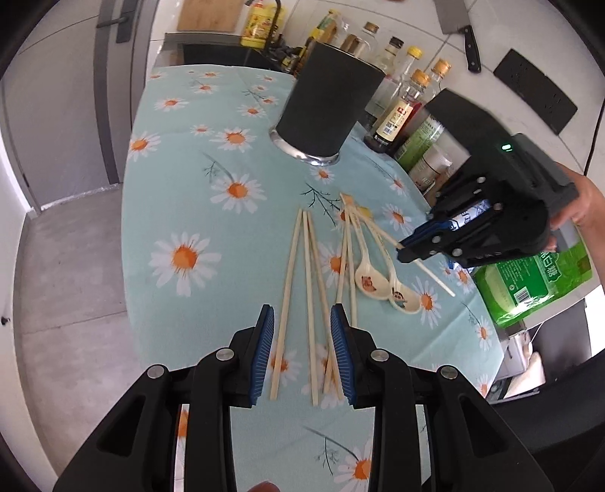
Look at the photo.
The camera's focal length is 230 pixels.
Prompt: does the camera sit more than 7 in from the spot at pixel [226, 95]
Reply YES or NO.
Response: YES

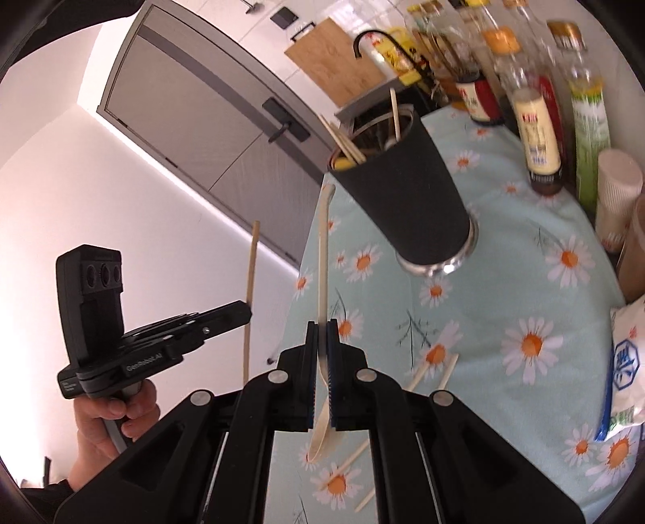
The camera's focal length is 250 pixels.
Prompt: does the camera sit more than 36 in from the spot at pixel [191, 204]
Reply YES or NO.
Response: YES

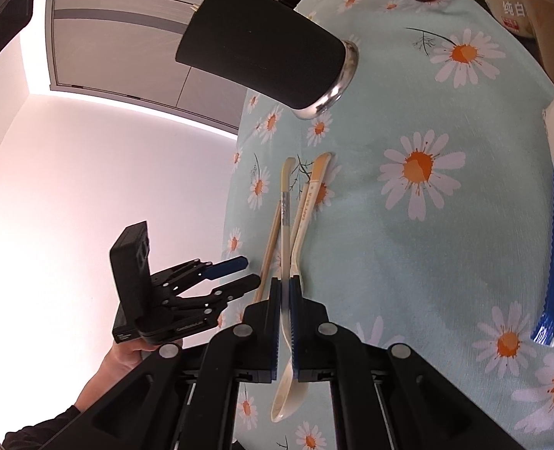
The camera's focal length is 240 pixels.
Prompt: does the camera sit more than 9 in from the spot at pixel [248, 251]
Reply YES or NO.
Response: YES

